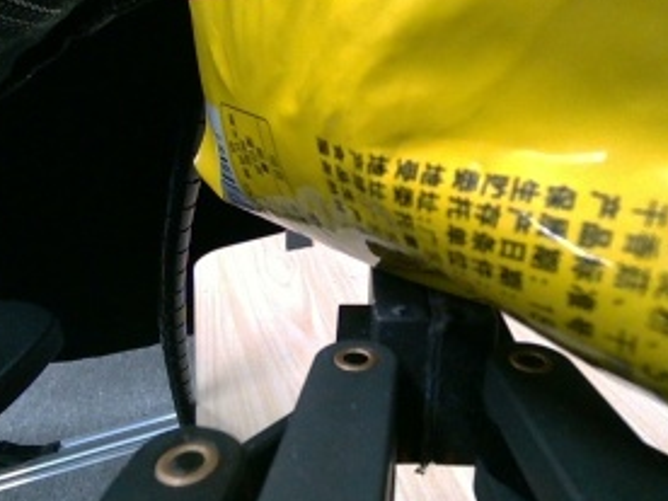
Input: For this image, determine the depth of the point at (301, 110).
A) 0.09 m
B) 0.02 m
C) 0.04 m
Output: A) 0.09 m
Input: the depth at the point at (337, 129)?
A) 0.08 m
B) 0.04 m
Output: A) 0.08 m
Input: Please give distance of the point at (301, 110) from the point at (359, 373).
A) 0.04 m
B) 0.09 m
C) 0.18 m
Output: A) 0.04 m
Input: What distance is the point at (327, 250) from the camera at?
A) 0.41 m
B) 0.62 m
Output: A) 0.41 m
